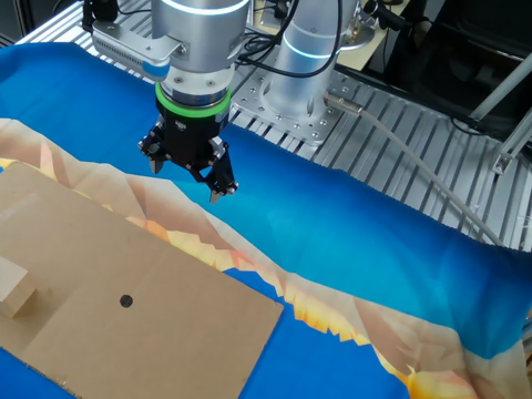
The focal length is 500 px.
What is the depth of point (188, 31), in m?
0.489
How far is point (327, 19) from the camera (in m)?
0.950
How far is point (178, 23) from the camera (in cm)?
48.6
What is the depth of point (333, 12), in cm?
93.9
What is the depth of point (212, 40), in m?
0.499
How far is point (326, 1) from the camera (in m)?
0.926
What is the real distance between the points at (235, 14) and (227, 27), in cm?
1.4
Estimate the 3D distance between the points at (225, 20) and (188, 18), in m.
0.036
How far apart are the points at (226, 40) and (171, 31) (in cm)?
5.6
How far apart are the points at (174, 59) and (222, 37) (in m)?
0.056
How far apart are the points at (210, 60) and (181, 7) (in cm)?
6.4
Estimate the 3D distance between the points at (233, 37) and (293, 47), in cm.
54.9
